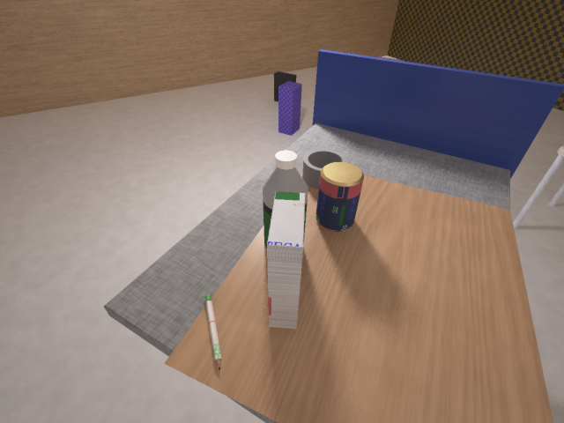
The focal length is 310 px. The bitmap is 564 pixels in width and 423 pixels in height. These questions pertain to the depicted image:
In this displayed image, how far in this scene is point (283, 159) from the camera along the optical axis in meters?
0.42

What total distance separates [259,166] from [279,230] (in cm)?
176.9

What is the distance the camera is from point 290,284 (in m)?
0.36

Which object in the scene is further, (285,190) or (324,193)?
(324,193)

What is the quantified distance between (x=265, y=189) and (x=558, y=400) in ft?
4.11

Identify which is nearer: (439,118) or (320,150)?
(320,150)

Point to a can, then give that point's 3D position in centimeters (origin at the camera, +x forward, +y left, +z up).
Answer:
(338,196), at (51.6, -9.5, 2.6)

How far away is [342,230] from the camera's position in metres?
0.57

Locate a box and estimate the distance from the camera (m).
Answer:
(285,258), 0.332 m

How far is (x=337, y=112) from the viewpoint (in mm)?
886

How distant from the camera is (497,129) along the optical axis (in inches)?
28.09

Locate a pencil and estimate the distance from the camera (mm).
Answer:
[213, 330], 412 mm

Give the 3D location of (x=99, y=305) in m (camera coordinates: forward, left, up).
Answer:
(1.244, 0.739, -0.380)

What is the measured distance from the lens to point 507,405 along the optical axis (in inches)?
13.97

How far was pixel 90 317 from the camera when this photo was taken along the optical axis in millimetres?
1202

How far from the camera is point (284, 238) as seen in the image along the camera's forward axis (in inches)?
12.91

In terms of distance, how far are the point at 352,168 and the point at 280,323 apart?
0.935 feet

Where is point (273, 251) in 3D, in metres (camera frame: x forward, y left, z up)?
(0.326, 0.009, -0.042)

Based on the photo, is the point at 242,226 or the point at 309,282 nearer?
the point at 309,282

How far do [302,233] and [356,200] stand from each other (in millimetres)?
232
